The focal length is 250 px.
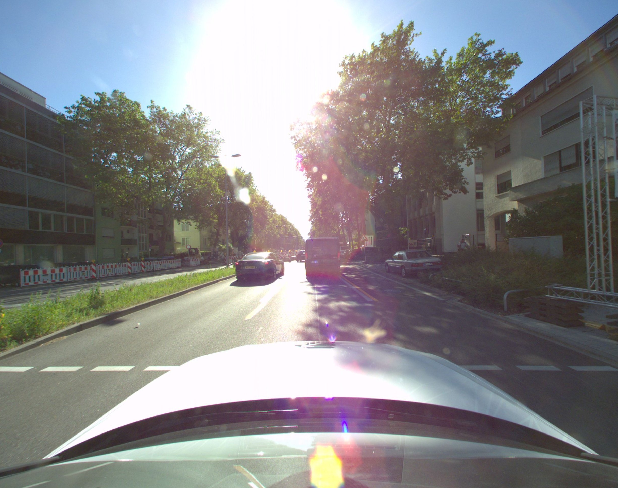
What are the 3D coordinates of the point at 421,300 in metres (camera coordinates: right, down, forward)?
(3.37, 1.66, 7.29)

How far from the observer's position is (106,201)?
27.6 m

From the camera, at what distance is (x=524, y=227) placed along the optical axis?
14.0 meters

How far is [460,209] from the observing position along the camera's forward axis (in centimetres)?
3097

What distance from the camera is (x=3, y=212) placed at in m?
22.1

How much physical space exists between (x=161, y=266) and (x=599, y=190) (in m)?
30.7

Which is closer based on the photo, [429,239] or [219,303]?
[219,303]

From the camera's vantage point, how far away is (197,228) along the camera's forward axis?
1976 inches

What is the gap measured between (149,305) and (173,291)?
6.85 feet

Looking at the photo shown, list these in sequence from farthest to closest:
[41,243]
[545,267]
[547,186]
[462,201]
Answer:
1. [462,201]
2. [41,243]
3. [547,186]
4. [545,267]

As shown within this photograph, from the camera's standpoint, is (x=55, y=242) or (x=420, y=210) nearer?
(x=55, y=242)

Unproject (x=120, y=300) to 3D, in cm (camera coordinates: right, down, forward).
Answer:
(-525, 155, 692)

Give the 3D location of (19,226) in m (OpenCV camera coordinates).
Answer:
(-26.87, -1.64, 23.25)

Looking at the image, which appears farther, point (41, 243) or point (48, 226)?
point (48, 226)

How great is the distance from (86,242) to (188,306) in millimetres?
33186

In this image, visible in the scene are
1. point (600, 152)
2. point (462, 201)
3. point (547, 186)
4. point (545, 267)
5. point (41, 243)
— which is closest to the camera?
point (600, 152)

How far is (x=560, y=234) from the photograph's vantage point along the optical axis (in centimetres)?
1159

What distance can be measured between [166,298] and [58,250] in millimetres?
30264

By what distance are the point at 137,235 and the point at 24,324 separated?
136ft

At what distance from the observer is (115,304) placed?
6.53 meters

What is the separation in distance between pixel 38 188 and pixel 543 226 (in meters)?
41.1

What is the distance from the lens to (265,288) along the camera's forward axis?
982 cm

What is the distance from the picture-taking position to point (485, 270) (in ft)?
24.1
